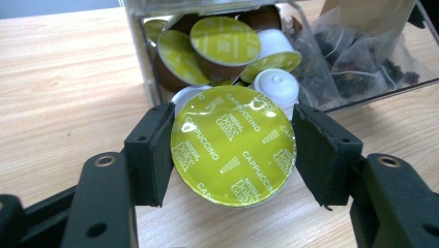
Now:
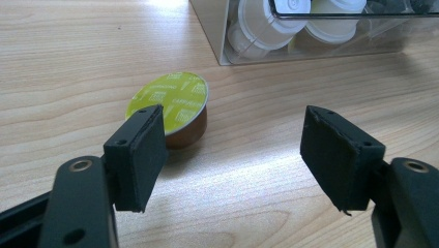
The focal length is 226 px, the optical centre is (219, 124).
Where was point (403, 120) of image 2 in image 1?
hidden
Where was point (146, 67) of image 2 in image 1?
hidden
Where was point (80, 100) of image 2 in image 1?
hidden
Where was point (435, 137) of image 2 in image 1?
hidden
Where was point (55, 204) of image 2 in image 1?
on the gripper
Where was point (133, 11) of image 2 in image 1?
[85, 111]
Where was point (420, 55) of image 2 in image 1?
[389, 105]
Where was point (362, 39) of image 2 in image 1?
hidden
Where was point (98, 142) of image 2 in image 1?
out of view
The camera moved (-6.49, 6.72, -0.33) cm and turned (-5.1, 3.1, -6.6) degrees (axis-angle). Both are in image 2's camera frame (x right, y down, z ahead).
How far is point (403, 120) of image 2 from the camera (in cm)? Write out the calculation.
Same point in image 1: hidden, so can't triangulate
Depth ≈ 21.7 cm
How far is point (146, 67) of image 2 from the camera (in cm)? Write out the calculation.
Same point in image 1: hidden, so can't triangulate
Depth ≈ 19.6 cm
